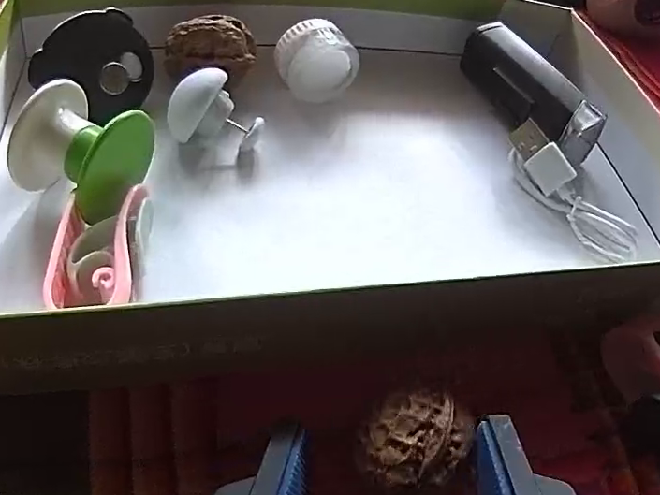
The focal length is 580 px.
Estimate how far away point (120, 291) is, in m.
0.121
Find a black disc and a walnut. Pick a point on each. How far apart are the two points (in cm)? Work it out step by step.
Black disc: pixel (97, 49), depth ≈ 15.8 cm
Walnut: pixel (415, 442), depth ≈ 11.5 cm
Gap in the image plane ≈ 14.8 cm
Depth gap = 15.8 - 11.5 = 4.3 cm
Straight-line distance = sqrt(gap in the image plane^2 + depth gap^2) = sqrt(14.8^2 + 4.3^2) = 15.4 cm
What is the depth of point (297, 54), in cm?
18.6
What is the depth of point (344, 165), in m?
0.189
